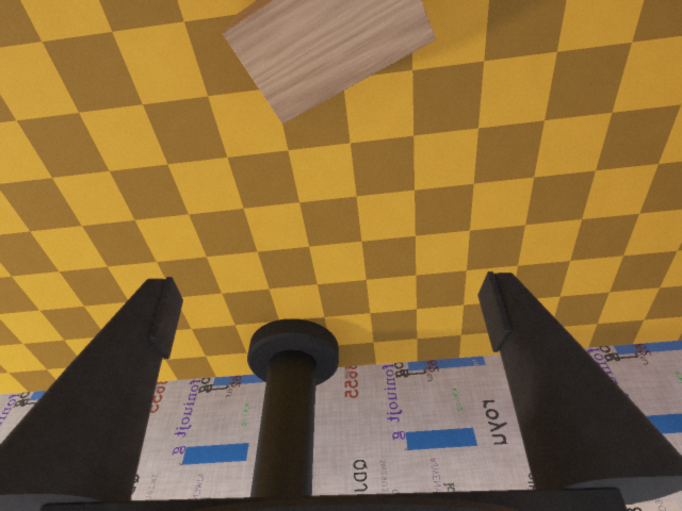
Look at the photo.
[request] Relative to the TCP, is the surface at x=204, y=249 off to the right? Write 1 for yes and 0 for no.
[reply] 0
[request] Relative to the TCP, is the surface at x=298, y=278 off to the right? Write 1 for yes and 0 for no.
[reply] 0
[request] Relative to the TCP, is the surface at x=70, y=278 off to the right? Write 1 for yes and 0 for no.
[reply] 0
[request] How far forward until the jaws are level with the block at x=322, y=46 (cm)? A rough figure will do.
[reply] about 15cm
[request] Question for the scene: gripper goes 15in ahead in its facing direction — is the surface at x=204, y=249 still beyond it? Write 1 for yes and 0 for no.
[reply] 0
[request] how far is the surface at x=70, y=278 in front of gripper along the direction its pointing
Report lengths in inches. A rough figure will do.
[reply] about 6in
